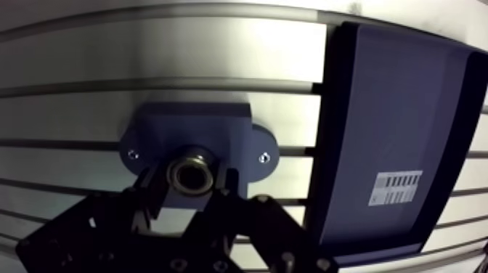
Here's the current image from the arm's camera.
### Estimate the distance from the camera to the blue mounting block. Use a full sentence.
In this image, the depth of the blue mounting block is roughly 17.2cm.

